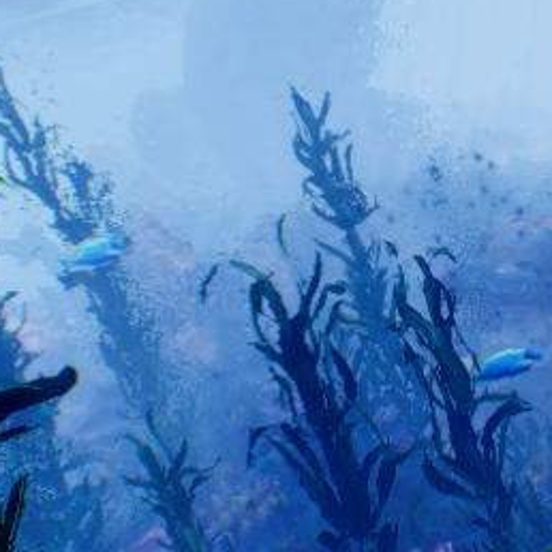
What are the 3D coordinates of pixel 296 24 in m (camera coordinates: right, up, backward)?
(1.12, 11.53, -31.31)

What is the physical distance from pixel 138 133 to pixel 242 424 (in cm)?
2597

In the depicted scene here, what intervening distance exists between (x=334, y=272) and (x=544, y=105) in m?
30.2

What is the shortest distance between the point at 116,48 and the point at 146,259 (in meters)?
38.4

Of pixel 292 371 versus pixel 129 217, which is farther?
pixel 129 217

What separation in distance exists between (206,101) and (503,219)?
2158 cm

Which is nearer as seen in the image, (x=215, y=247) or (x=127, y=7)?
(x=215, y=247)

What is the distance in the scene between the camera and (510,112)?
42878mm

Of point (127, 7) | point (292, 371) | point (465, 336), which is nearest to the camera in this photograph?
point (292, 371)

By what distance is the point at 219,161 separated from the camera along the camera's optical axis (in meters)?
34.6

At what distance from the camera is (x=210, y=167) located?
34.6m

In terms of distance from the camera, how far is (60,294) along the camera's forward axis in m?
24.5

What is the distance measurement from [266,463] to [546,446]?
465 cm

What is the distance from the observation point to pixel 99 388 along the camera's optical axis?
15.5 metres

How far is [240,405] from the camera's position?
13.2 metres

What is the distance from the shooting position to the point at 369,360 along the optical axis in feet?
30.4

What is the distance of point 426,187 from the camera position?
23.5m

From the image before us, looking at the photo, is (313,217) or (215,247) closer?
(313,217)

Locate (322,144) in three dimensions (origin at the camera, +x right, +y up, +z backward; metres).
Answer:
(0.65, 1.72, -8.86)

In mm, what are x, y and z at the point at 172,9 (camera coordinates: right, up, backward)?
(-5565, 15528, -41338)

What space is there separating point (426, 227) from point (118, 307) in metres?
13.0

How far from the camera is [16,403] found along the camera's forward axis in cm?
304

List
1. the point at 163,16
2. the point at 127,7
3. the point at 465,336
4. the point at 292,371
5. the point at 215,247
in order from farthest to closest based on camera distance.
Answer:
the point at 163,16 → the point at 127,7 → the point at 215,247 → the point at 465,336 → the point at 292,371
